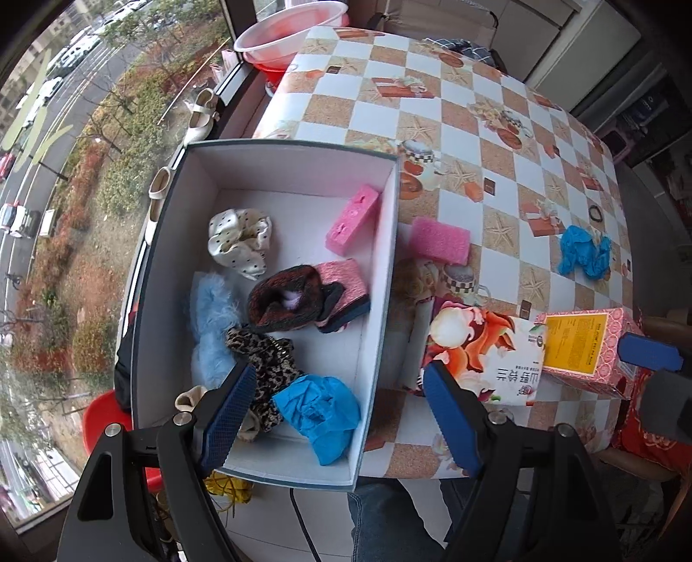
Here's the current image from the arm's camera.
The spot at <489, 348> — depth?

approx. 21.9cm

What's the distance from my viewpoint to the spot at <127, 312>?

approx. 62.6cm

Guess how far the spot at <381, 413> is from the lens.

approx. 27.3cm

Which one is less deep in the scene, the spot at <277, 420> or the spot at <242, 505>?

the spot at <277, 420>

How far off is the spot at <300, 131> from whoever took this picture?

approx. 30.7cm

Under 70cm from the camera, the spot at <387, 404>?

yes

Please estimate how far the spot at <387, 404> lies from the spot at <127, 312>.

approx. 79.0cm

